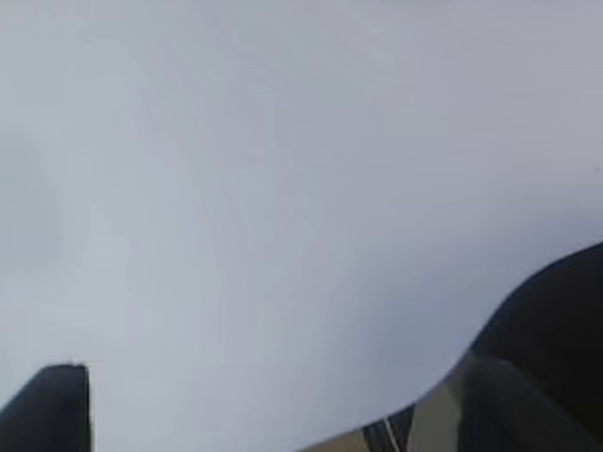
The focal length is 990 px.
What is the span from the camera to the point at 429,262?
294mm

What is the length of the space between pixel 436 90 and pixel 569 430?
0.195m

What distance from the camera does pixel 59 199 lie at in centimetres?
29.0

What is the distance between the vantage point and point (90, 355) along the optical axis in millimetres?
296

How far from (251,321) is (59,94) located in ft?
0.286

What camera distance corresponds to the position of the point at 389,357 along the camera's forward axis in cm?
29.8

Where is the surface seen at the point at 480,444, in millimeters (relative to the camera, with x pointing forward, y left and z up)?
(111, -19, -24)

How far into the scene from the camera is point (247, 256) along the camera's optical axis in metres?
0.293

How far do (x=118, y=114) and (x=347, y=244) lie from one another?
0.077m

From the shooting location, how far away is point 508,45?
28.6 centimetres

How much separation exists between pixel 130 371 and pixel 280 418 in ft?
0.153

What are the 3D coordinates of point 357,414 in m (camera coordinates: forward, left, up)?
(0.300, -0.016, -0.056)

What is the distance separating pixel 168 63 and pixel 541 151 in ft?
0.363

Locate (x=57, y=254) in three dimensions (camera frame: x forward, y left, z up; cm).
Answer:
(29.2, 7.2, -0.8)

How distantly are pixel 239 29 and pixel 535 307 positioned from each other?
11.8 cm

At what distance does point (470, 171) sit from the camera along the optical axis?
0.954 ft

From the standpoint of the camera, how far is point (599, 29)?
28.6cm

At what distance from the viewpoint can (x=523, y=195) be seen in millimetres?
292
